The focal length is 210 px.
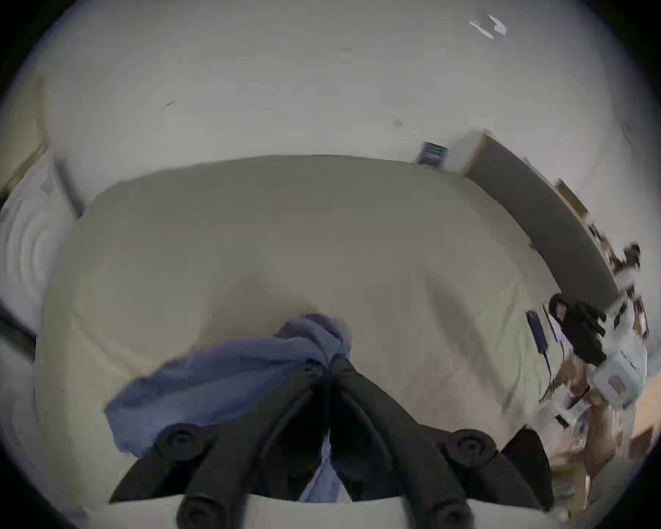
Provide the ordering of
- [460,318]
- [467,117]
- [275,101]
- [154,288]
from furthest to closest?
[467,117]
[275,101]
[460,318]
[154,288]

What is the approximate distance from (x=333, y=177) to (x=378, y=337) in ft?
1.838

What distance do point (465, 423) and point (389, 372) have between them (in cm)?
21.1

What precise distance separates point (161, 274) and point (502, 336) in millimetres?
839

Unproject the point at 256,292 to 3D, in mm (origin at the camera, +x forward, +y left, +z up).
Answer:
(376, 140, -53)

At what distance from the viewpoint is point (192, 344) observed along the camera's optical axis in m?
0.290

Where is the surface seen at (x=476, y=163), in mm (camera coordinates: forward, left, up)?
(948, -873, 611)

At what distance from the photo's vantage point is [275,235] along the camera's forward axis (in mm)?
475

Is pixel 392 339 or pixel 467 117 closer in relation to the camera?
pixel 392 339

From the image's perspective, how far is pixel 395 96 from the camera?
69.9 cm

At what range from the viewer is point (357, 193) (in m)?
0.649

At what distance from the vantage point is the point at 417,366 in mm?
335

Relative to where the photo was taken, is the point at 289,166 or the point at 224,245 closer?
the point at 224,245

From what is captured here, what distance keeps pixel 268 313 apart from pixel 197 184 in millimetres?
541

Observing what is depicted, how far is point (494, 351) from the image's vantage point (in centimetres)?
37.3

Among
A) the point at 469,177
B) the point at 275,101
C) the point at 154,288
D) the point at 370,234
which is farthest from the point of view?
the point at 469,177

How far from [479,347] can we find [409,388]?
219 mm

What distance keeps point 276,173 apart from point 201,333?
564 millimetres

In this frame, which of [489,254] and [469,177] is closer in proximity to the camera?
[489,254]

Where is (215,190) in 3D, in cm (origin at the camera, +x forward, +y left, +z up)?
(56.3, 35.8, 23.4)

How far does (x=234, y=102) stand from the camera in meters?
0.566

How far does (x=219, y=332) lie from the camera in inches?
12.37

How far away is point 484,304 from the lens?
45.4cm
